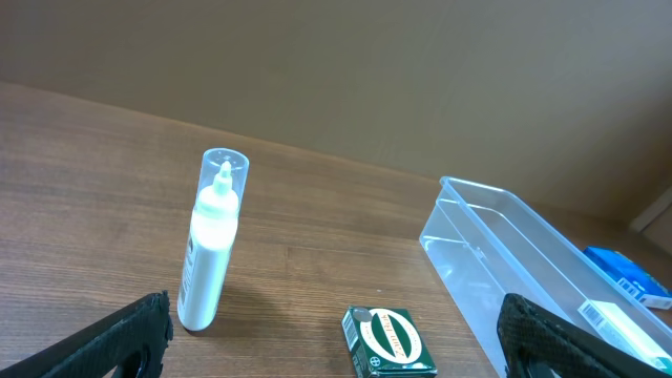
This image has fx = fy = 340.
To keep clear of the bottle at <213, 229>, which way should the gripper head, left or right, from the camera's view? right
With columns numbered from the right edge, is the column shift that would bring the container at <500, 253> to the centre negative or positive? positive
